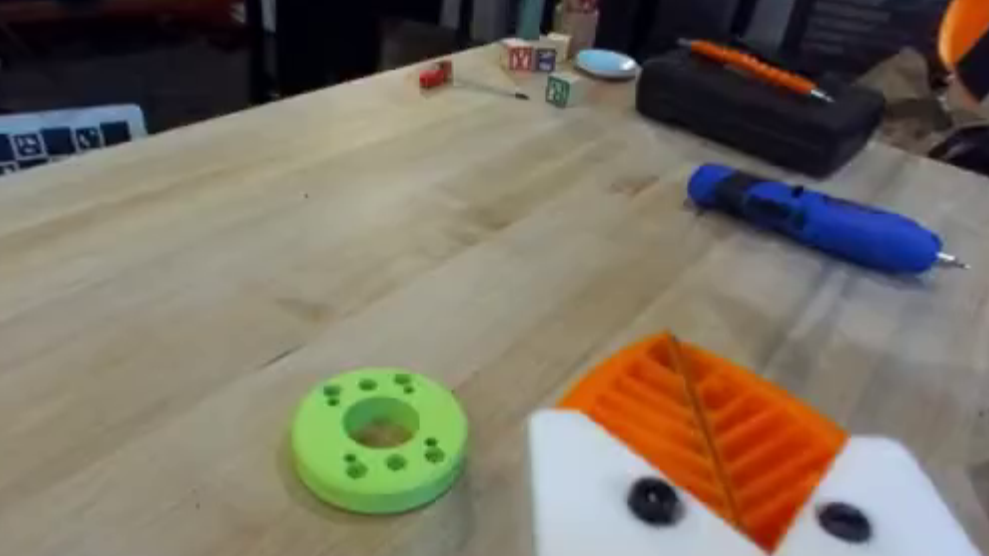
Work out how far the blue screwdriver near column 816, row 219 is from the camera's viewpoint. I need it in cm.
Roughly 60.1 cm from the viewpoint.
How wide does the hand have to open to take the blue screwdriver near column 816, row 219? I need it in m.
Approximately 0.045 m.
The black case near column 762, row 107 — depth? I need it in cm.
It's about 74.7 cm away.
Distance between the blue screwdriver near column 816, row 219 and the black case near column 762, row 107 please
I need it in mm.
About 200 mm apart.
